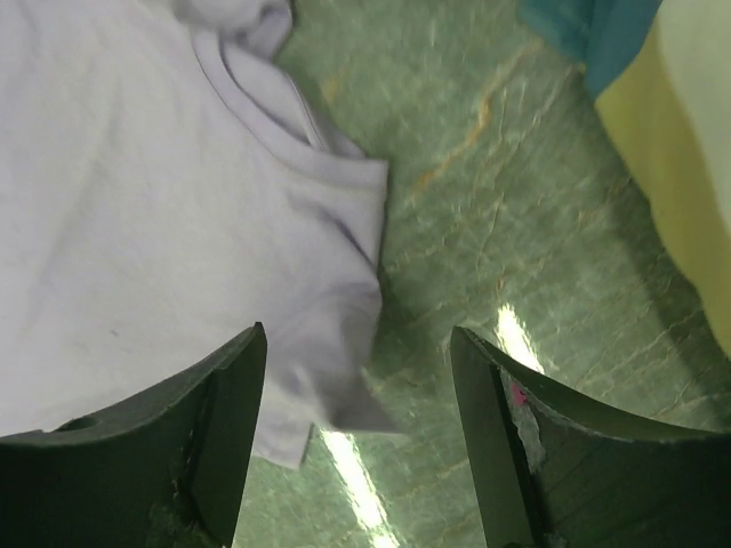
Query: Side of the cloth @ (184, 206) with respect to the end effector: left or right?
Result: left
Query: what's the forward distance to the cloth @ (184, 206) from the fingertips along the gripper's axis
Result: 190 mm
